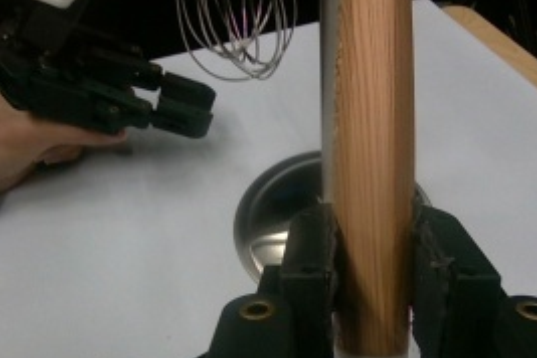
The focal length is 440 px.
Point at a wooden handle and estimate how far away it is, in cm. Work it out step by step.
Pixel: (373, 97)
Edges: (332, 177), (413, 177)
Size in the image = 413 - 332 = 81 px
True size ≈ 1.9 cm
Distance = focal length * true size / size in the image = 440 * 1.9 / 81 = 10.3 cm
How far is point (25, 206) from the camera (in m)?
0.334
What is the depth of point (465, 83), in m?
0.429
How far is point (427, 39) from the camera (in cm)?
47.6
